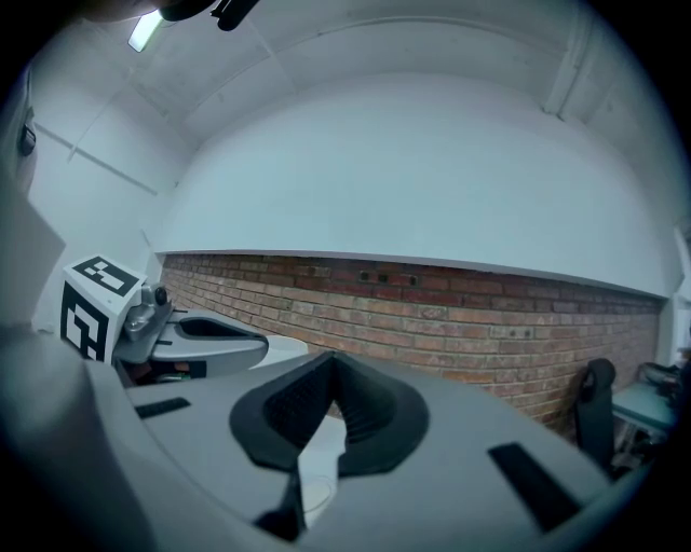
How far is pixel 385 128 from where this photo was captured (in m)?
0.614

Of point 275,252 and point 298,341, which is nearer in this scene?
point 298,341

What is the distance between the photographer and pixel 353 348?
0.603m

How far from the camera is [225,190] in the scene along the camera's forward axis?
84.7 centimetres

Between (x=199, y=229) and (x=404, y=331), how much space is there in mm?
1327

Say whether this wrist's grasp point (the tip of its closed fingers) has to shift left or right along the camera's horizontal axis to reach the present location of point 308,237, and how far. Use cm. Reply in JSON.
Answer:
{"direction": "left", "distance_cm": 12.0}

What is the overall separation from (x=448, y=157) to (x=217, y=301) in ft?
4.635

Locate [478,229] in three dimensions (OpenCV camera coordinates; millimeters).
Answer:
(447, -151, 434)

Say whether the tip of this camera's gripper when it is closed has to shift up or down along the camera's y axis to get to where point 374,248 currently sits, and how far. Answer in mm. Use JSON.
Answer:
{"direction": "up", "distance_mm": 139}

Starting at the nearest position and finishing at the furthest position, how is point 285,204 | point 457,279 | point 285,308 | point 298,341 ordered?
point 298,341, point 457,279, point 285,204, point 285,308

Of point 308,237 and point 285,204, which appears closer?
point 308,237

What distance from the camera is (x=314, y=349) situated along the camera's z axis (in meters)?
0.645

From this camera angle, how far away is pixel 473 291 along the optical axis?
20.34 inches

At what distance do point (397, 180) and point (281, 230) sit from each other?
0.497m

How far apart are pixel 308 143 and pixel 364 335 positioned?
3.191 ft

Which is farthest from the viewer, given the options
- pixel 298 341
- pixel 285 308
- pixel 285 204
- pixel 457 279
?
pixel 285 308

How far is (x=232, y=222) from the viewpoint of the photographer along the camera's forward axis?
29.42 inches

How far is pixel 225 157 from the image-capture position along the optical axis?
98.2 cm

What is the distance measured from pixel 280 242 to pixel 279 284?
225 mm

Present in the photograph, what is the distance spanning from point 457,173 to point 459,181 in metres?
0.045

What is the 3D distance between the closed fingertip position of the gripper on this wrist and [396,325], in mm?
532

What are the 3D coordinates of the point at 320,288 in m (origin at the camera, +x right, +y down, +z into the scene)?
(-0.095, 0.057, 0.691)

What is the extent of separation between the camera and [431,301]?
55.8 centimetres

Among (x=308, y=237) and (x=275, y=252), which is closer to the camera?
(x=308, y=237)

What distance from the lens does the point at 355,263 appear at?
666 millimetres

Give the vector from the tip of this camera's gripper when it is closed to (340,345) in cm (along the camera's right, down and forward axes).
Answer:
(0.0, 22.8, 51.2)

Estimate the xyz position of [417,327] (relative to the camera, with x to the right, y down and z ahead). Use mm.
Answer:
(275, 192, 555)
